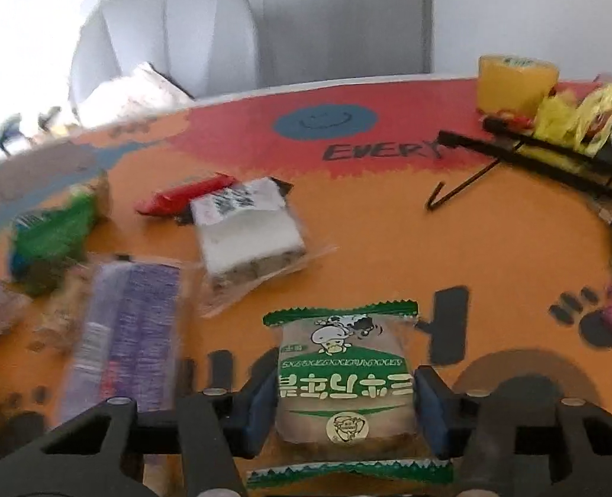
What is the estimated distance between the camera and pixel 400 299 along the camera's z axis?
0.201m

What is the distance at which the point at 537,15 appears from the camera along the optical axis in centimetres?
87.7

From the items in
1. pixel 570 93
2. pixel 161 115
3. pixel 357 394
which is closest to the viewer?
pixel 357 394

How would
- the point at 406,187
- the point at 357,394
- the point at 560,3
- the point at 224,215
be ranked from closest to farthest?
the point at 357,394 < the point at 224,215 < the point at 406,187 < the point at 560,3

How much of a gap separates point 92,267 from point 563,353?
0.757 feet

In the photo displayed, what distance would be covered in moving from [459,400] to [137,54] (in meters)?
1.068

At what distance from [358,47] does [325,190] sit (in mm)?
1705

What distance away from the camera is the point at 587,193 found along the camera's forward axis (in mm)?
246

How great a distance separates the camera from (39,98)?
1.518 metres

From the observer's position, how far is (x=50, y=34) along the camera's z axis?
5.138 feet

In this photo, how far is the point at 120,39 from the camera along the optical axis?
904mm

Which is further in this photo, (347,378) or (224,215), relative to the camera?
(224,215)

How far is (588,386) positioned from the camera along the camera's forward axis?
14.6 centimetres

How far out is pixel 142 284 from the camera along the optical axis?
182 mm

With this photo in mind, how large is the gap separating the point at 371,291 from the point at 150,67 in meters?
0.927

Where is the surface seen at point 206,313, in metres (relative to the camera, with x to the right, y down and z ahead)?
(-0.046, 0.030, 0.201)

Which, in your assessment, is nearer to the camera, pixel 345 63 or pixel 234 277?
pixel 234 277

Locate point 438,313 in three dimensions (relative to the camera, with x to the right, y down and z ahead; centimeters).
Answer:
(5.9, 2.9, 19.1)

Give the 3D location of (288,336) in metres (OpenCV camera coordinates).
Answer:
(-0.006, 0.027, 0.136)

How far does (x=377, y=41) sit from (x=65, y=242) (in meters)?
1.818

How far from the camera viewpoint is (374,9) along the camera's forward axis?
1659 mm

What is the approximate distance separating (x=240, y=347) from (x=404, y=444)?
0.097 m
